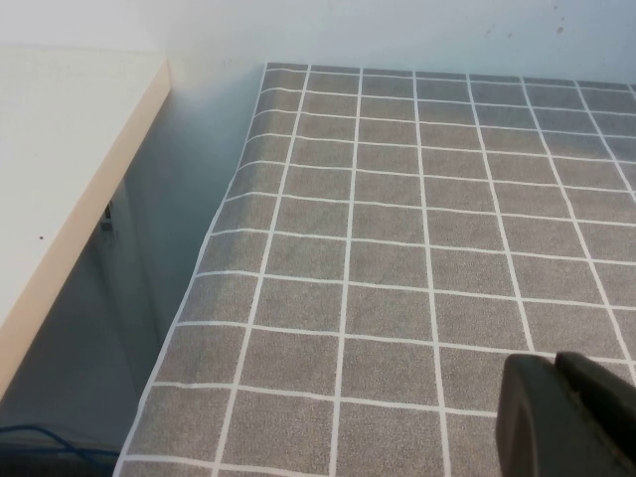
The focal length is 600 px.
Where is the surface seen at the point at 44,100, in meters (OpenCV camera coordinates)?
(-0.225, -0.121, 0.505)

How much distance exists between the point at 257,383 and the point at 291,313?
0.161 feet

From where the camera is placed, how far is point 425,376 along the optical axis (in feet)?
0.95

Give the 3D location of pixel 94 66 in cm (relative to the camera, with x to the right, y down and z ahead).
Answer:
(-20.3, -16.7, 56.0)

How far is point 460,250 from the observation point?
372mm

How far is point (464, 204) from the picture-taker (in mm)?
414

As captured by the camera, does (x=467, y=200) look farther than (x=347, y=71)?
No

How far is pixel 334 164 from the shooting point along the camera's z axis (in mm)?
441

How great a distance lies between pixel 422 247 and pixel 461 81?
262 mm

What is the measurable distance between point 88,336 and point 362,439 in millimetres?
589

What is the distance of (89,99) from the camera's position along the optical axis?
51.0cm

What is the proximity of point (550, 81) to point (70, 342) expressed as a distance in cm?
63.6

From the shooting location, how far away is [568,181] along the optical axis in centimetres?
44.6

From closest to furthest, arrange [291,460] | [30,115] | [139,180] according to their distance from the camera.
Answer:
[291,460], [30,115], [139,180]

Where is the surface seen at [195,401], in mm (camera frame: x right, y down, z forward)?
(-52, 69, 266)

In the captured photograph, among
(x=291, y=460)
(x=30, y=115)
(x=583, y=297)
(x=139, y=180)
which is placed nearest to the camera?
(x=291, y=460)

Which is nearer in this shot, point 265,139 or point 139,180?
point 265,139

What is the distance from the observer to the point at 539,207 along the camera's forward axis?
418 millimetres

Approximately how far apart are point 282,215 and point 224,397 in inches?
5.76

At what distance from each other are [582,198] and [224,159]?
37.1 cm

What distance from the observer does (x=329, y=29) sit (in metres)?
0.56

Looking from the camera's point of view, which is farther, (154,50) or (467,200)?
(154,50)

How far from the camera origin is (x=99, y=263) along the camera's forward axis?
0.68 m
